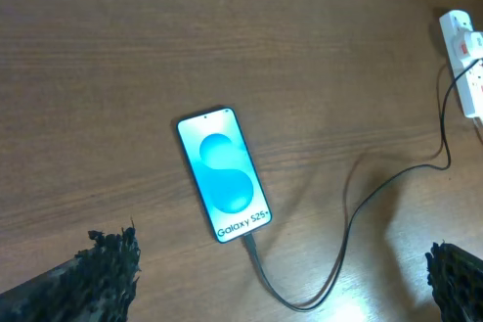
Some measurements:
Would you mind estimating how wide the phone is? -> approximately 2.9 inches
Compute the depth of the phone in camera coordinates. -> approximately 15.6 inches
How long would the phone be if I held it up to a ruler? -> approximately 6.3 inches
